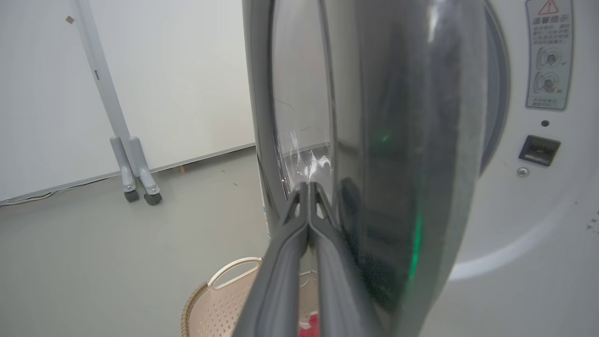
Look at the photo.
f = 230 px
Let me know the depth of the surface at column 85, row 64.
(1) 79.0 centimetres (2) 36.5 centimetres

1

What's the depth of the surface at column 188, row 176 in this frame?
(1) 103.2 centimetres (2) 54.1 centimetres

1

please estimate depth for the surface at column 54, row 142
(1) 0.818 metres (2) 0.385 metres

1

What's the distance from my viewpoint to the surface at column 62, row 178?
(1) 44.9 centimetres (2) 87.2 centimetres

2

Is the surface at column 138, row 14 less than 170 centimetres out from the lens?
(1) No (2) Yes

2

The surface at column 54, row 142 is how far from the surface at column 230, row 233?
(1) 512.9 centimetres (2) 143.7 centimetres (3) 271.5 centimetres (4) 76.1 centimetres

4

